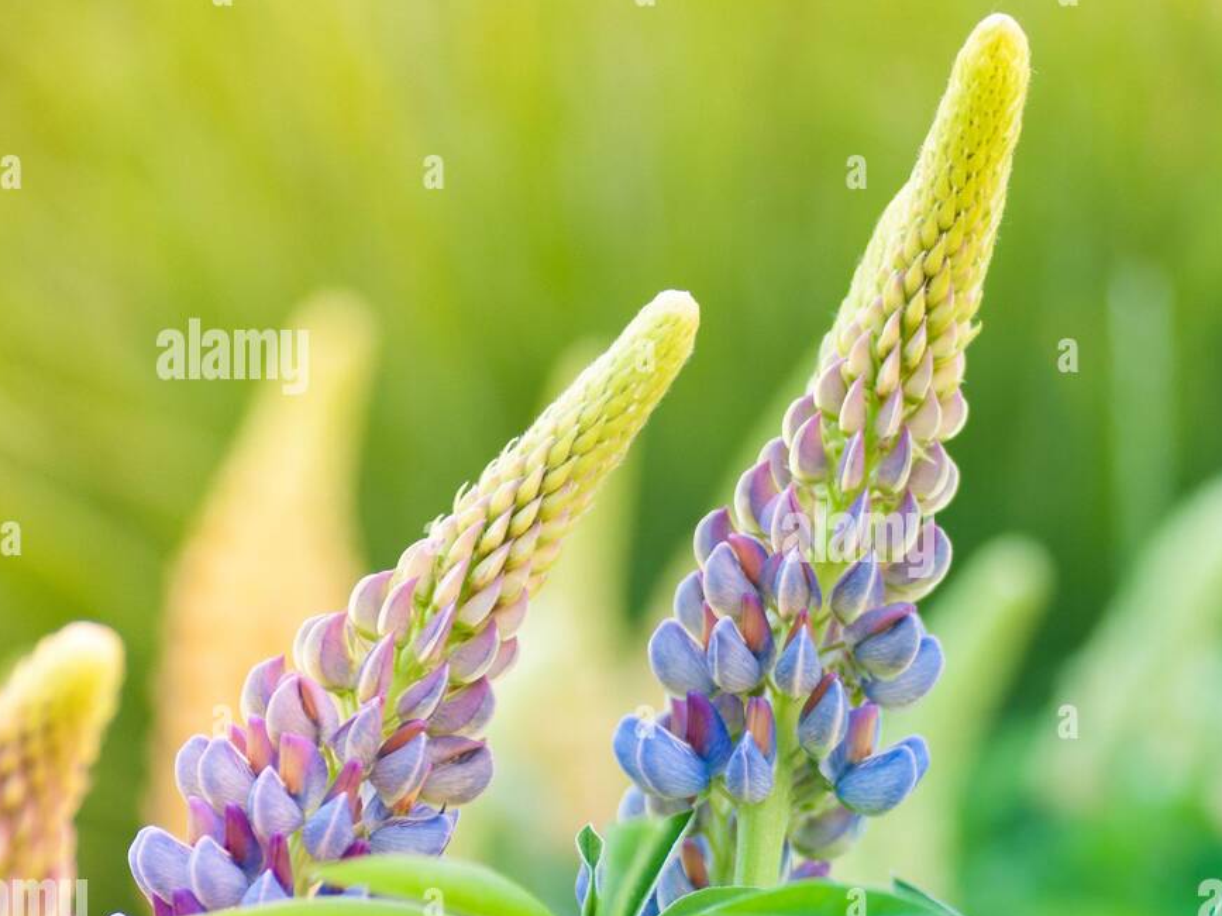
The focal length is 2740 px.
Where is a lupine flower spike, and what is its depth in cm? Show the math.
Location: (833, 530)
Edge pixels: (664, 904), (1009, 23)
Size in the image = sqrt((1009 - 664)^2 + (904 - 23)^2) = 946 px
Actual size ≈ 15.8 cm
Distance from the camera = focal length * actual size / size in the image = 2740 * 15.8 / 946 = 45.8 cm
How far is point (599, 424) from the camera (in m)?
0.446
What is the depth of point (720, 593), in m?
0.455
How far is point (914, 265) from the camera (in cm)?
45.3
